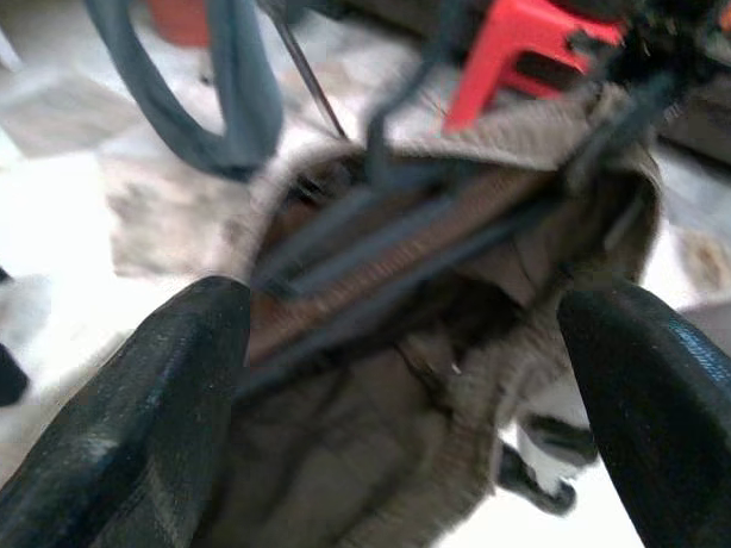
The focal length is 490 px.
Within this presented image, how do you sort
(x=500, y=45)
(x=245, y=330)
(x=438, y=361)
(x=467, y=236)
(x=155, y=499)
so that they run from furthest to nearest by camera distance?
(x=500, y=45) > (x=438, y=361) > (x=467, y=236) > (x=245, y=330) > (x=155, y=499)

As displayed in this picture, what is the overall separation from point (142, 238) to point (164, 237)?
1.78 inches

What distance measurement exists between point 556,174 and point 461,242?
0.06 meters

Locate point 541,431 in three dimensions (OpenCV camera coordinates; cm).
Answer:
(18.2, 16.3, 49.3)

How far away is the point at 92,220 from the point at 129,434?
3.601ft

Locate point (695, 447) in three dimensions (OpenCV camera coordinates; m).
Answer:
(0.043, 0.022, 0.061)

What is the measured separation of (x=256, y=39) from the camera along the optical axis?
28.43 inches

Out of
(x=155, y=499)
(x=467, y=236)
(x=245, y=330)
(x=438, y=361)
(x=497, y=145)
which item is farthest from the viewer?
(x=438, y=361)

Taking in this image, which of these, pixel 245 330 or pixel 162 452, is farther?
pixel 245 330

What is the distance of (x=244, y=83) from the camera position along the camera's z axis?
2.574ft

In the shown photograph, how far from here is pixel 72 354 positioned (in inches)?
34.41

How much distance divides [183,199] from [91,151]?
253mm

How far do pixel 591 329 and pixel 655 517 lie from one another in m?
0.03

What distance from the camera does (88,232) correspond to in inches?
38.77

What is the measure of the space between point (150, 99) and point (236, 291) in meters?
0.99

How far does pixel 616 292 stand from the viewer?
8.5 cm

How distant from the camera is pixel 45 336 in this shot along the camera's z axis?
884 millimetres

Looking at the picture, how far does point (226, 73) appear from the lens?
0.75m

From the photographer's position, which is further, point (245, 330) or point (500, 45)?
point (500, 45)

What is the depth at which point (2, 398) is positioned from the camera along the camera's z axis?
30.99 inches

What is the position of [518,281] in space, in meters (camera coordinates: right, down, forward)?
(0.092, 0.004, 0.286)

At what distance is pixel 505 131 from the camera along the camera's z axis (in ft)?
0.69

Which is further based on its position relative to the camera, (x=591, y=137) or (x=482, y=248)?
(x=482, y=248)
